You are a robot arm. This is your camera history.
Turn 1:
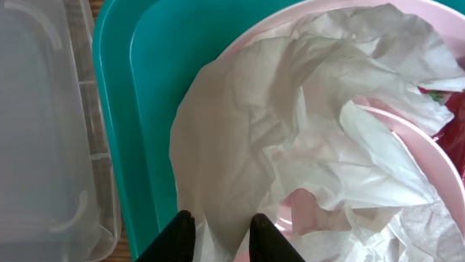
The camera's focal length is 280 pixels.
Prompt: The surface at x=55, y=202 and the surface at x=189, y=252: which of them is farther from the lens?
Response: the surface at x=55, y=202

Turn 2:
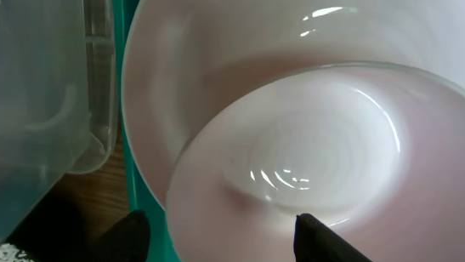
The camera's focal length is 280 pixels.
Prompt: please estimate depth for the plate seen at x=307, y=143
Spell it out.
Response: five inches

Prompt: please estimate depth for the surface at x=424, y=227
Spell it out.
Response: five inches

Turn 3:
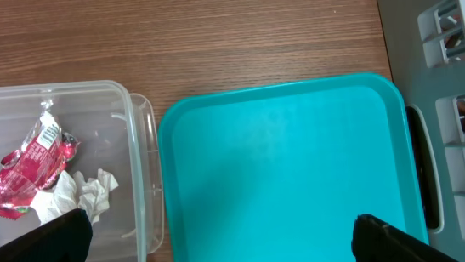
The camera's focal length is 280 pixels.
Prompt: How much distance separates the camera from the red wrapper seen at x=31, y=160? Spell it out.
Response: twelve inches

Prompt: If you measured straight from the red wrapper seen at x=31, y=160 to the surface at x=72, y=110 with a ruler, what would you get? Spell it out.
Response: three inches

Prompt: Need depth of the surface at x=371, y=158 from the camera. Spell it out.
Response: fourteen inches

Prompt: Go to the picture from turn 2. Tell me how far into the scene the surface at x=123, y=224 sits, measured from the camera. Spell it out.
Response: three inches

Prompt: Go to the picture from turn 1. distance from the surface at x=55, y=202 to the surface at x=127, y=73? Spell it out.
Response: four inches

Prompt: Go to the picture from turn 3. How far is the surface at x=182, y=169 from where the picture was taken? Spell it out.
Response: thirteen inches

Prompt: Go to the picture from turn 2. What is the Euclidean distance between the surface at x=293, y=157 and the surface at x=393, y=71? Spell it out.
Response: two inches

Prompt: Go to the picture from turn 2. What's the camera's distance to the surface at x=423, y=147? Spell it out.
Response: five inches

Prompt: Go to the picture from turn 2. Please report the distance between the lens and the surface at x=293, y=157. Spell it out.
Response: six inches

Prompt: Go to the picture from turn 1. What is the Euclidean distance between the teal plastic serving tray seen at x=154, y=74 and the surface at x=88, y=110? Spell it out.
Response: two inches

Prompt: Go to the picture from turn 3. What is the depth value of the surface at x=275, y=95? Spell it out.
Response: fourteen inches

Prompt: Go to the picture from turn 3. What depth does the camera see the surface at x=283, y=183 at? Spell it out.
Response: fourteen inches

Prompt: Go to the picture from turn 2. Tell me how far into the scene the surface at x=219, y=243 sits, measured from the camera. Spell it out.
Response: five inches

